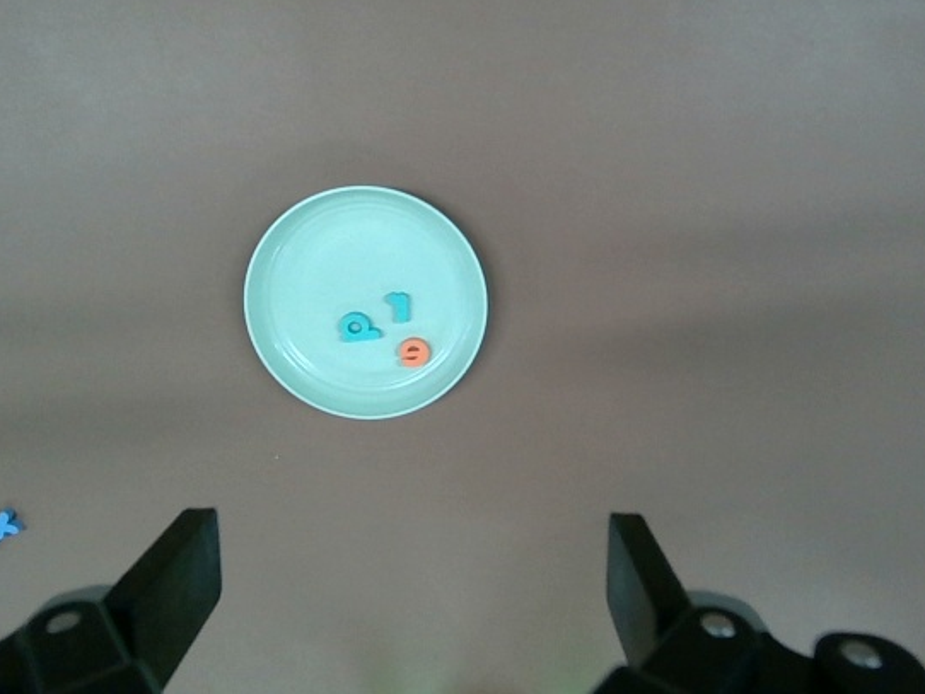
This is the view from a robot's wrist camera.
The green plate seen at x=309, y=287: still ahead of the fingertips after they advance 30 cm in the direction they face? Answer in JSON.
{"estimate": true}
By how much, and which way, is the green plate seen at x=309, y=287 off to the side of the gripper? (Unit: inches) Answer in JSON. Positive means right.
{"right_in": -4.5}
